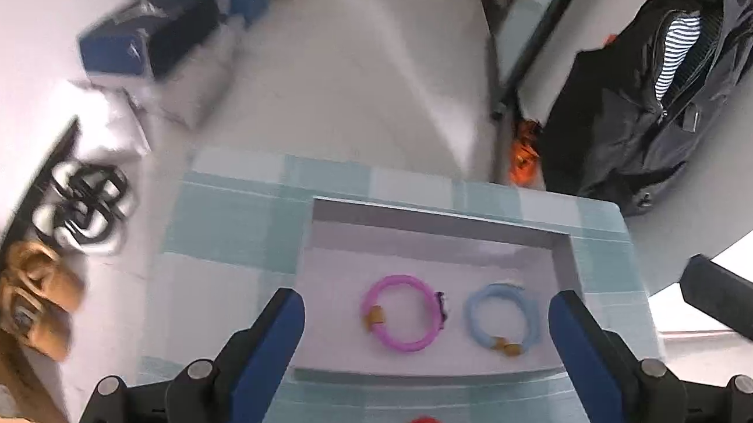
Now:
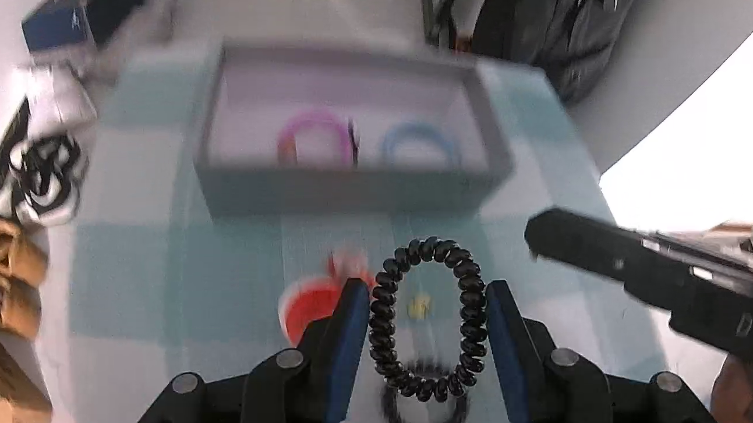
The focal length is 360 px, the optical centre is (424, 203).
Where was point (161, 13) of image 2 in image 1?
[224, 55]
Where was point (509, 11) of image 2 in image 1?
[589, 122]
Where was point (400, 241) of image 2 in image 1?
[475, 407]
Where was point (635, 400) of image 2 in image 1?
on the gripper
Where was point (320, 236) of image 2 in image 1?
[401, 403]
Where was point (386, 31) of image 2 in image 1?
[451, 102]
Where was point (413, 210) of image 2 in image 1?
[493, 388]
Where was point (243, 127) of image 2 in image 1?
[324, 278]
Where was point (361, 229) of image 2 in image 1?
[440, 397]
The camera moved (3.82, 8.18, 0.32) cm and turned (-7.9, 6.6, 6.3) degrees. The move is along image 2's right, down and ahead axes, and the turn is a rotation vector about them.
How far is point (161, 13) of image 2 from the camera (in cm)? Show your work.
In image 1: (224, 55)
Lens distortion: too large to triangulate
Estimated depth ≈ 65.9 cm
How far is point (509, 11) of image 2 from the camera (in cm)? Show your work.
In image 1: (589, 122)
Lens distortion: too large to triangulate
Estimated depth ≈ 47.2 cm
